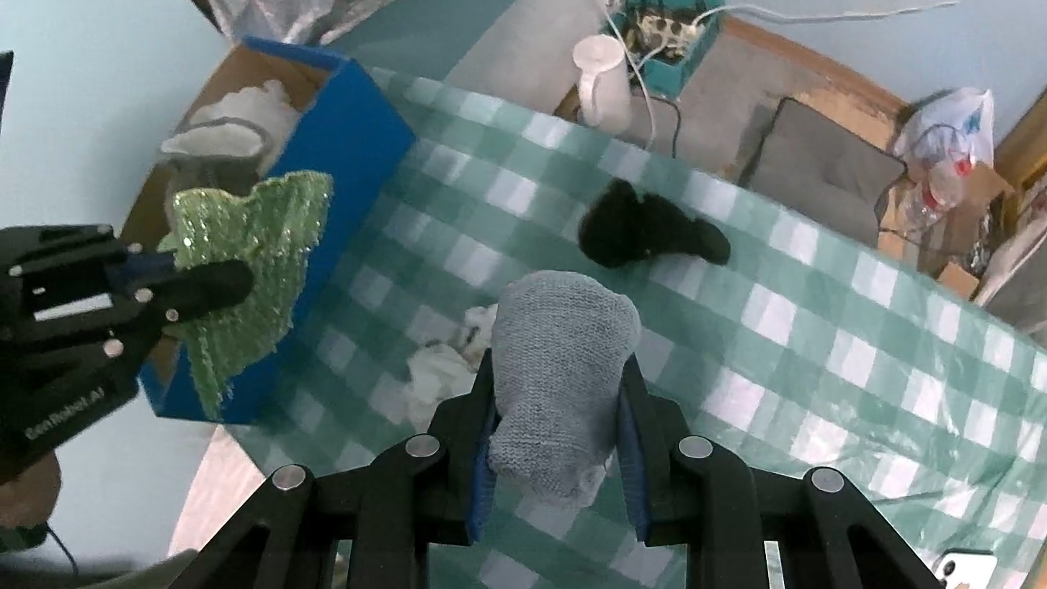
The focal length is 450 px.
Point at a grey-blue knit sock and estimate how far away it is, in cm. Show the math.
Location: (566, 337)
Opposite edges: (492, 371), (616, 401)
Span in pixels = sqrt((616 - 492)**2 + (401 - 371)**2) = 128 px
Physical span ~ 2.8 cm
Distance from the camera = focal length * physical span / span in pixels = 450 * 2.8 / 128 = 9.8 cm
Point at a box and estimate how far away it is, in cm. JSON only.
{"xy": [350, 135], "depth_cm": 30.2}
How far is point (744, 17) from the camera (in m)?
1.104
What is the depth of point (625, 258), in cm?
27.8
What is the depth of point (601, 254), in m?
0.273
